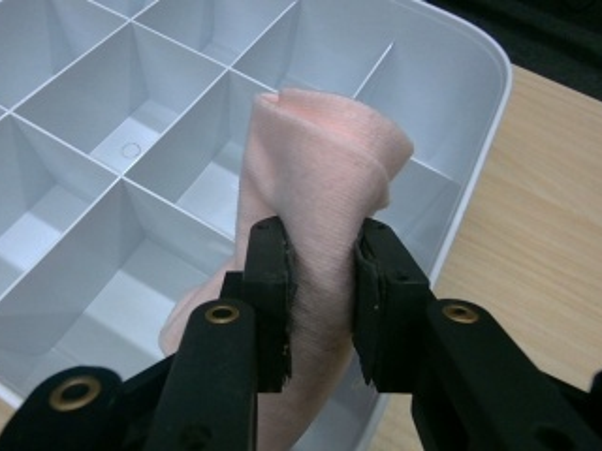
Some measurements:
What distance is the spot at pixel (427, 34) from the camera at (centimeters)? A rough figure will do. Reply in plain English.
Along the camera's viewing axis, the spot at pixel (427, 34) is 22 centimeters out.
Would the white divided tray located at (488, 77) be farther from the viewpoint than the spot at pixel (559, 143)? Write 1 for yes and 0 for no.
0
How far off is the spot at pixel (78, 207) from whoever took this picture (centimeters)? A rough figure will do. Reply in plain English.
Along the camera's viewing axis, the spot at pixel (78, 207) is 21 centimeters out.
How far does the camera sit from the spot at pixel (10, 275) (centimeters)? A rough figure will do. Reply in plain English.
In camera coordinates, the spot at pixel (10, 275) has a depth of 19 centimeters.
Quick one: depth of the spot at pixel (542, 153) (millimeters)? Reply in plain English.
The spot at pixel (542, 153) appears at a camera distance of 293 millimeters.
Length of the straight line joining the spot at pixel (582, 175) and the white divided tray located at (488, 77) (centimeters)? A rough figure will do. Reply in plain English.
Straight-line distance, the spot at pixel (582, 175) to the white divided tray located at (488, 77): 13 centimeters.
